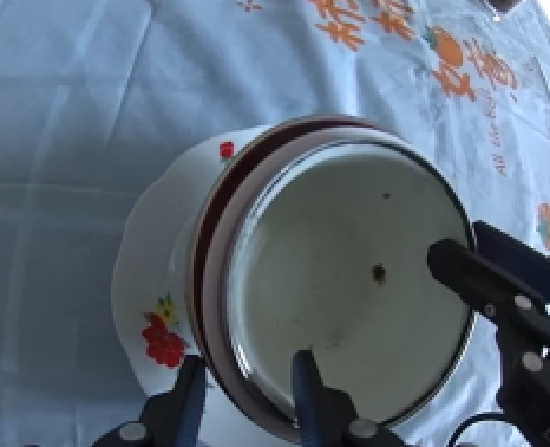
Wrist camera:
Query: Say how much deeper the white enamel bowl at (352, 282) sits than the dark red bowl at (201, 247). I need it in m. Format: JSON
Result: {"result_m": 0.052}
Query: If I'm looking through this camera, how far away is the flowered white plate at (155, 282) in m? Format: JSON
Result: {"result_m": 0.163}
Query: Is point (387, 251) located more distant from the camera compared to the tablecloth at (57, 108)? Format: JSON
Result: {"result": false}
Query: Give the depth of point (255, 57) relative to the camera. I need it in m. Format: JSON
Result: {"result_m": 0.249}
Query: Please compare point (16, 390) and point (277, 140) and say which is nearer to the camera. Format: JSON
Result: {"result": "point (277, 140)"}
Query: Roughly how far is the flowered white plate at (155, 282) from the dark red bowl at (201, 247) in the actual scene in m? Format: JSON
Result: {"result_m": 0.073}
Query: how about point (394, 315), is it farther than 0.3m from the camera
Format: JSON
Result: {"result": false}
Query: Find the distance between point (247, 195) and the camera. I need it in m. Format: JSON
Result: {"result_m": 0.104}
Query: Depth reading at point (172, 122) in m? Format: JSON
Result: {"result_m": 0.222}
